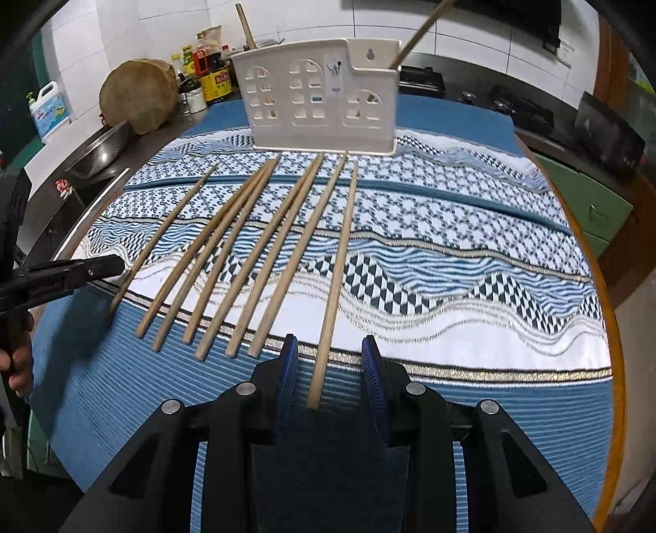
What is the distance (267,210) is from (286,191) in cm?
3.2

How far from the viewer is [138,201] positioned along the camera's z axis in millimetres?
277

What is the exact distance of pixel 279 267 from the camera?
0.19 meters

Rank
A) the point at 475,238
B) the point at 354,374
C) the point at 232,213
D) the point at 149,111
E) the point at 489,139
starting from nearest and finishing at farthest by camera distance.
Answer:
the point at 354,374, the point at 475,238, the point at 232,213, the point at 489,139, the point at 149,111

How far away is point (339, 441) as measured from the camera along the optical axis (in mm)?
118

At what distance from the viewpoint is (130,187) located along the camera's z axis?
1.016 feet

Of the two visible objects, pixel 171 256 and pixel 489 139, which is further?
pixel 489 139

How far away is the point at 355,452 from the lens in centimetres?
11.4

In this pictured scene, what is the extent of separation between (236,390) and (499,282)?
0.620ft

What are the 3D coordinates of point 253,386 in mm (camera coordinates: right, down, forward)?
(-25, 36, 77)

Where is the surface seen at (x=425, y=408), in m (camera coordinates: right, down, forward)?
(0.031, 0.040, 0.068)

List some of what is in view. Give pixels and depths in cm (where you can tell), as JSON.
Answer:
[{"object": "round wooden chopping block", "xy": [139, 94]}, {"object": "white slotted utensil holder", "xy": [323, 107], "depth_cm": 23.1}, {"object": "metal bowl", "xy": [102, 148]}, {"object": "gas stove", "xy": [521, 107]}]

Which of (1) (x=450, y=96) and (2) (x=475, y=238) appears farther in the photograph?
(1) (x=450, y=96)

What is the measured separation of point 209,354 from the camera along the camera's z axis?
0.499 ft

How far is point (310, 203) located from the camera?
22.7 cm

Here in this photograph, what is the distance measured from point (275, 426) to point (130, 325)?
18.6 cm

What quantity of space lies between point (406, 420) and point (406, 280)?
117 millimetres

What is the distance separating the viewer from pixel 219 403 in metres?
0.07
